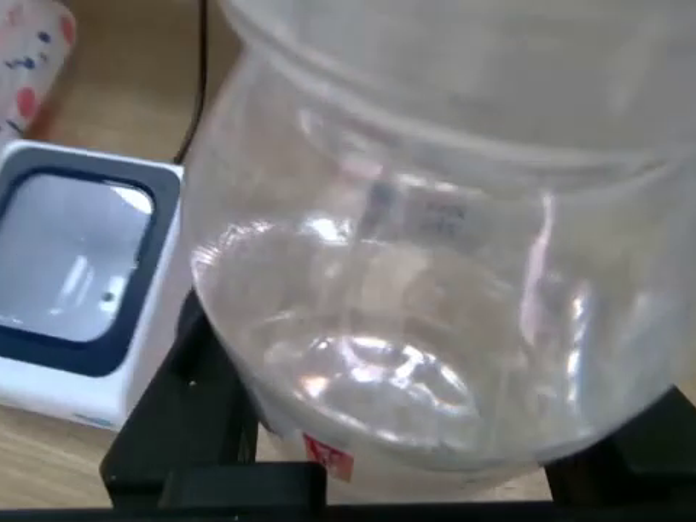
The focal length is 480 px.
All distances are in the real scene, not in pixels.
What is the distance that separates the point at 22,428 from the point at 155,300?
10.3 centimetres

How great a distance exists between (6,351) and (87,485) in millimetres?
73

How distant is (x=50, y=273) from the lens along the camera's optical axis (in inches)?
7.62

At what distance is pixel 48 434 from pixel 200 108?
0.639ft

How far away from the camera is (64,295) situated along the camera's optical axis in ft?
0.623

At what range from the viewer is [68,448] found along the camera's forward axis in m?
0.217

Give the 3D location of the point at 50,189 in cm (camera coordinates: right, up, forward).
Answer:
(-13.4, 3.2, 20.8)

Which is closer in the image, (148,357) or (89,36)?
(148,357)

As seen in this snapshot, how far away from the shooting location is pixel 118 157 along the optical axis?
213mm

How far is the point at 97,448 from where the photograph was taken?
21.6 centimetres

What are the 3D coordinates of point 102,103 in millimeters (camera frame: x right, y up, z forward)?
(-152, 97, 286)

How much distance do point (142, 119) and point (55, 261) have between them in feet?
0.400

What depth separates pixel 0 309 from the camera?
0.616 feet

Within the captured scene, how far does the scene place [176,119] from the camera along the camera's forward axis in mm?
282

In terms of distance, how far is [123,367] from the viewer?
0.181m

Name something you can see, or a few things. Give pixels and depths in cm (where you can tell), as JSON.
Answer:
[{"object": "scanner", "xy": [45, 297], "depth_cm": 19.0}, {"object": "bottle", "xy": [458, 276]}]

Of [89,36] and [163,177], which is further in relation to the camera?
[89,36]
